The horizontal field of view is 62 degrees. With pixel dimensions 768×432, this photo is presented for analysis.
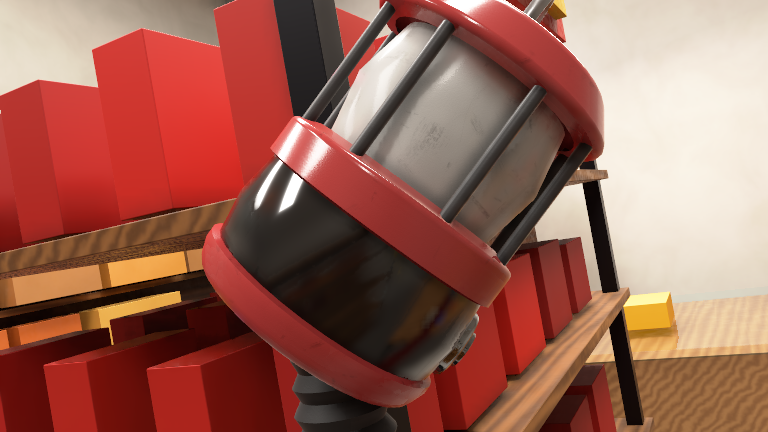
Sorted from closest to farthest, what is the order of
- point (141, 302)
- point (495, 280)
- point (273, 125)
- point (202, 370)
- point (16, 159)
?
point (495, 280) < point (273, 125) < point (202, 370) < point (16, 159) < point (141, 302)

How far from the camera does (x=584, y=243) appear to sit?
4.534 m

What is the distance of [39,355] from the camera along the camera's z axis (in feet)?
3.584

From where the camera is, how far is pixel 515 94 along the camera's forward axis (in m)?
0.329

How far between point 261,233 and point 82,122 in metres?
0.788

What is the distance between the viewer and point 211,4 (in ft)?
18.672

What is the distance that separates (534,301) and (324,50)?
91.1 centimetres

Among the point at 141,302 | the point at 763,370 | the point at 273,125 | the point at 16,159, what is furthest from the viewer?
the point at 141,302

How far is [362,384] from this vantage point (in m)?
0.323

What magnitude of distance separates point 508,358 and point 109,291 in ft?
8.206

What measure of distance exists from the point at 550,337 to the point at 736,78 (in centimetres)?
332.4

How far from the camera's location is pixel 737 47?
402.4 cm

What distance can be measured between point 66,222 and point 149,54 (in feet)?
0.947

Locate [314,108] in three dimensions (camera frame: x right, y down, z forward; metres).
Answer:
(-0.039, -0.061, 0.361)

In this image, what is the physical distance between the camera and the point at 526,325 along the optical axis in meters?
1.336

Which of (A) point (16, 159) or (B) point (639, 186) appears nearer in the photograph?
(A) point (16, 159)

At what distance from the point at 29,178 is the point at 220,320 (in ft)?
1.359

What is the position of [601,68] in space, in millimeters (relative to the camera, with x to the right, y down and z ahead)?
(1499, -1017, 4405)

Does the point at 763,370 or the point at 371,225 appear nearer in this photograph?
the point at 371,225

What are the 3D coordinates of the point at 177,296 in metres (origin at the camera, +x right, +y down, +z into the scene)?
(-1.099, 0.428, 3.401)

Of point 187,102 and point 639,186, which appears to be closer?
point 187,102

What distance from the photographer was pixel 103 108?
34.36 inches

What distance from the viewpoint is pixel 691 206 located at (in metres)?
4.203
